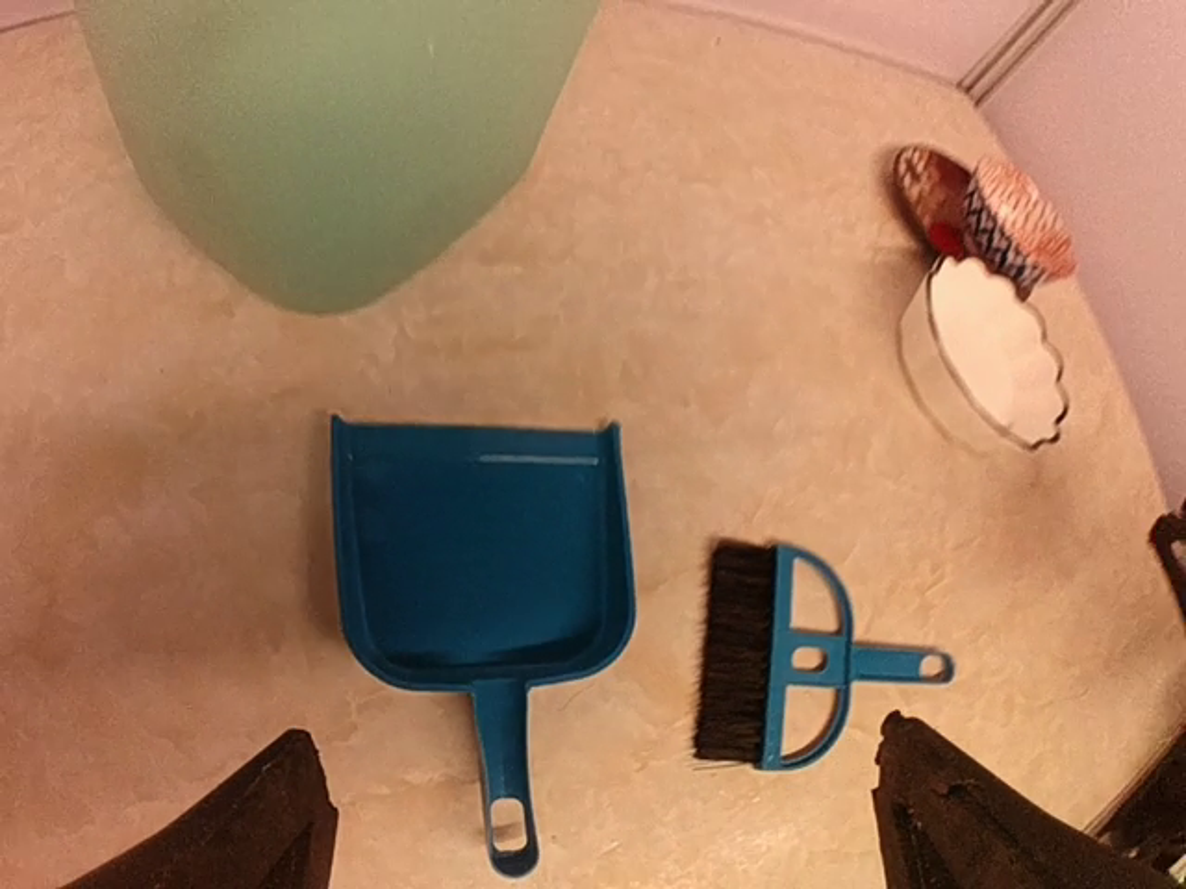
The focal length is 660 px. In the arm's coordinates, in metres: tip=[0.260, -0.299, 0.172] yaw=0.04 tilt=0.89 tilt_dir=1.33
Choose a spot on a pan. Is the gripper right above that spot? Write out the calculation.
Pan: at (484, 541)
Spot straight below the gripper: (473, 729)
Error right in the image ≈ 0.005 m
Error up in the image ≈ 0.077 m
Image right, in the arm's axes = (cos(yaw), sin(yaw)) = (cos(0.04), sin(0.04)) = (0.999, 0.040)
Image up, in the arm's axes = (-sin(yaw), cos(yaw)) = (-0.040, 0.999)
Move = error right × image right + error up × image up = 0.005 × (0.999, 0.040) + 0.077 × (-0.040, 0.999) = (0.002, 0.077) m
Goal = tip + move = (0.260, -0.299) + (0.002, 0.077) = (0.262, -0.222) m
Distance to move = √(0.002² + 0.077²) = 0.077 m
Lined up (within 0.02 m)? 0.077 ≥ 0.02, so no
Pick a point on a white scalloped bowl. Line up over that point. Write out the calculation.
White scalloped bowl: at (983, 362)
Spot straight below the gripper: (473, 729)
Error right in the image ≈ 0.341 m
Error up in the image ≈ 0.215 m
Image right, in the arm's axes = (cos(yaw), sin(yaw)) = (cos(0.04), sin(0.04)) = (0.999, 0.040)
Image up, in the arm's axes = (-sin(yaw), cos(yaw)) = (-0.040, 0.999)
Move = error right × image right + error up × image up = 0.341 × (0.999, 0.040) + 0.215 × (-0.040, 0.999) = (0.332, 0.228) m
Goal = tip + move = (0.260, -0.299) + (0.332, 0.228) = (0.592, -0.071) m
Distance to move = √(0.332² + 0.228²) = 0.403 m
Lined up already (within 0.02 m)? 0.403 ≥ 0.02, so no
